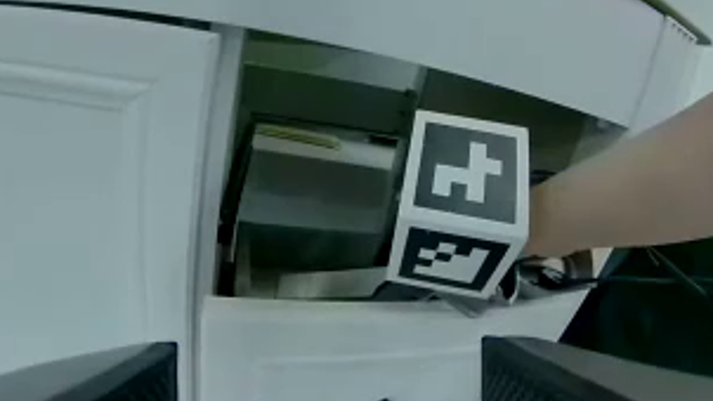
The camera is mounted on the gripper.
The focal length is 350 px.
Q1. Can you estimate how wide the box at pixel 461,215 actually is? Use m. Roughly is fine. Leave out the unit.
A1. 0.06

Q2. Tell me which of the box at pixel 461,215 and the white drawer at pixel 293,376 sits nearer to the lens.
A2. box

